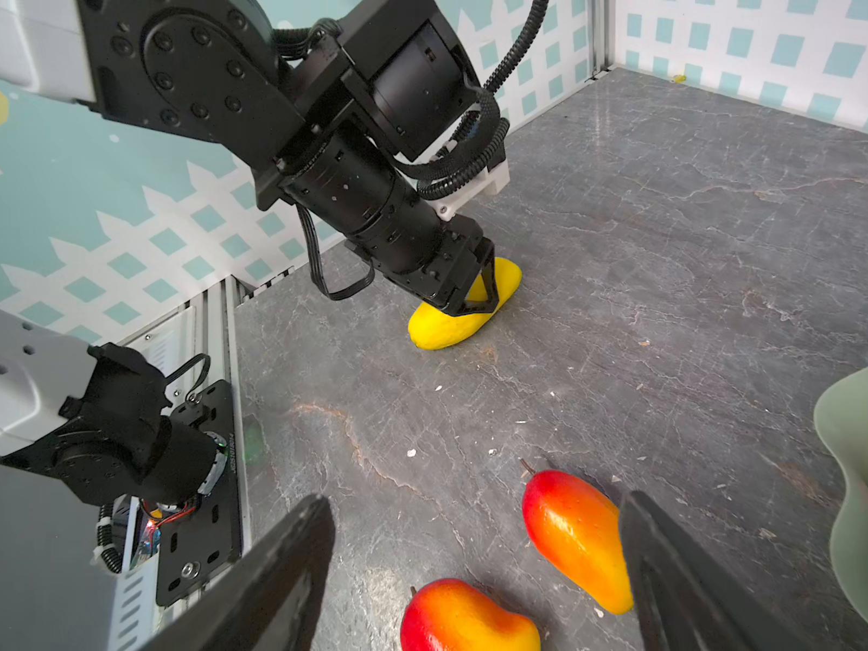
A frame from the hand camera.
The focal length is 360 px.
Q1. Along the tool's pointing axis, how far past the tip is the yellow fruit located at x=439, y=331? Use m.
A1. About 0.249 meters.

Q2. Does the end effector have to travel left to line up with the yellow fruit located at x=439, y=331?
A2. Yes

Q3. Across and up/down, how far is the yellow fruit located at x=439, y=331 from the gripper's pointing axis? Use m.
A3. 0.039 meters to the left / 0.083 meters down.

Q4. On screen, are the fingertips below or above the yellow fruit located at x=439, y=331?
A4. Below.

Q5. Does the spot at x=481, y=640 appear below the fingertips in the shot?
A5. Yes.

